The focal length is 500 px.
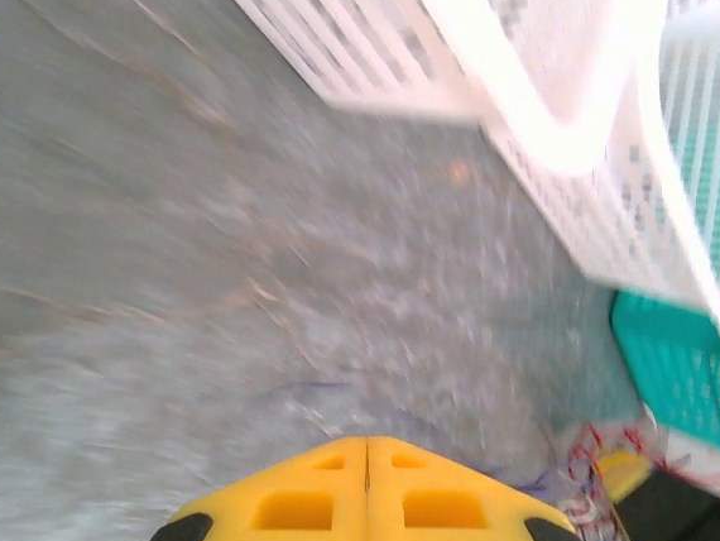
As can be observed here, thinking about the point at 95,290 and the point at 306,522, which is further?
the point at 95,290

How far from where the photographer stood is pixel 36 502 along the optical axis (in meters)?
0.14

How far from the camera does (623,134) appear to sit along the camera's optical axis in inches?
8.74

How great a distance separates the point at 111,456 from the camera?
6.10 inches

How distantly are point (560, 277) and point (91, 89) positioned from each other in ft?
1.12

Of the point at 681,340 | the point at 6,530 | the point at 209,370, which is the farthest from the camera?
the point at 681,340

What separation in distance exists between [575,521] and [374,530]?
43.7 cm

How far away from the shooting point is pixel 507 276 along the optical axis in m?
0.33

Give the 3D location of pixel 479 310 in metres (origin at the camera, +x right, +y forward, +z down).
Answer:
(0.074, 0.306, 0.025)

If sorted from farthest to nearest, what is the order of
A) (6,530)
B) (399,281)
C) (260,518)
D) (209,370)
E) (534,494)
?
(534,494) > (399,281) > (209,370) > (6,530) > (260,518)

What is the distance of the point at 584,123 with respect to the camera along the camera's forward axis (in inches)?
6.04

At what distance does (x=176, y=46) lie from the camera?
16.9 centimetres

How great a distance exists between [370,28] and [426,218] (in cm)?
13.5

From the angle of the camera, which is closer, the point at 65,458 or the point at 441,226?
the point at 65,458

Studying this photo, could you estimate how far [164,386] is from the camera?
0.17m

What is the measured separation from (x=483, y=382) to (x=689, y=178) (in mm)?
269

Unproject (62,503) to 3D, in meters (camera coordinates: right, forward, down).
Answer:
(-0.088, 0.145, 0.069)

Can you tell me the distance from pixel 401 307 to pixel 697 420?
404mm

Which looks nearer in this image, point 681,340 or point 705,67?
point 681,340

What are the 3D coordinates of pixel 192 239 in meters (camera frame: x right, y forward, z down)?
(-0.059, 0.174, -0.011)

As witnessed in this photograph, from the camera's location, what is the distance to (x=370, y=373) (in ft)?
0.78

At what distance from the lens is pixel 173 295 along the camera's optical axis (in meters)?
0.17

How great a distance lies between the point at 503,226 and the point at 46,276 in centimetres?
26.1
